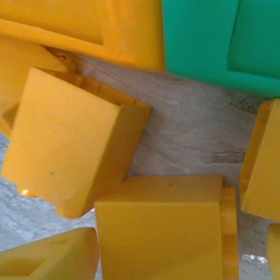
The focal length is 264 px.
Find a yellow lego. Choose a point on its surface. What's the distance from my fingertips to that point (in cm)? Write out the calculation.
Where the fingertips would meet: pixel (182, 238), depth ~ 9.3 cm
Yellow lego: pixel (165, 236), depth ~ 7.6 cm
Ahead = object depth - fingertip depth = 7.6 - 9.3 = -1.7 cm
Right of the fingertips ~ -0.5 cm
Down from the fingertips ~ -0.7 cm
Straight-line distance = sqrt(ahead**2 + right**2 + down**2) = sqrt((-1.7)**2 + (-0.5)**2 + (-0.7)**2) = 1.9 cm
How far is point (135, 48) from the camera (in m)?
0.067
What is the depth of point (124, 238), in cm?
7.9
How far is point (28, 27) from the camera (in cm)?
7.4
